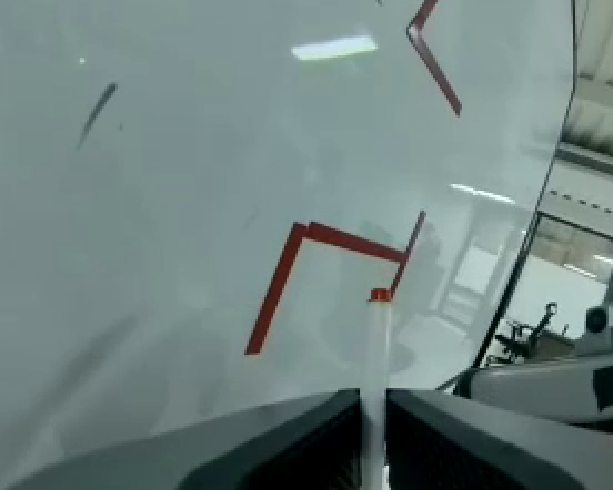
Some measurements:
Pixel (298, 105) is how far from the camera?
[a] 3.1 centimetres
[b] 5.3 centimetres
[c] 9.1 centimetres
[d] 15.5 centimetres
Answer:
[d] 15.5 centimetres
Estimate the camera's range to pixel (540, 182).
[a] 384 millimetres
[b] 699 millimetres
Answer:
[b] 699 millimetres
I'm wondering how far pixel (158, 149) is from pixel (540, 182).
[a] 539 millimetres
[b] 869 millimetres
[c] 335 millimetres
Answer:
[b] 869 millimetres
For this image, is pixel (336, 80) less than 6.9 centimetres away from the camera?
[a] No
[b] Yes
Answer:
[a] No
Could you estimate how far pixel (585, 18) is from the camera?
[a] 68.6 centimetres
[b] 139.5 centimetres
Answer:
[b] 139.5 centimetres
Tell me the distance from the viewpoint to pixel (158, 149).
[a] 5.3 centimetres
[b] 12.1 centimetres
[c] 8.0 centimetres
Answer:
[b] 12.1 centimetres
